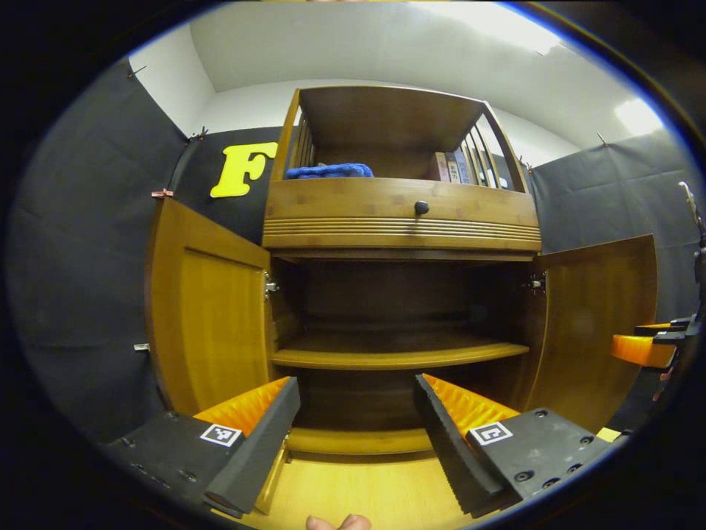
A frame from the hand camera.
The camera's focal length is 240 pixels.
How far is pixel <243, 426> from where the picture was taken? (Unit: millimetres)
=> around 78 mm
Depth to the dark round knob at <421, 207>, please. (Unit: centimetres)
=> around 38.4 cm
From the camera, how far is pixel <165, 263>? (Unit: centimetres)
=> around 13.7 cm
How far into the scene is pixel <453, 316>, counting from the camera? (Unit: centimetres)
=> around 72.6 cm
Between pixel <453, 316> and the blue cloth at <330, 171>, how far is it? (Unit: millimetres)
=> around 630 mm
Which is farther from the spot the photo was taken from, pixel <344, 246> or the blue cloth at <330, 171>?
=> the blue cloth at <330, 171>
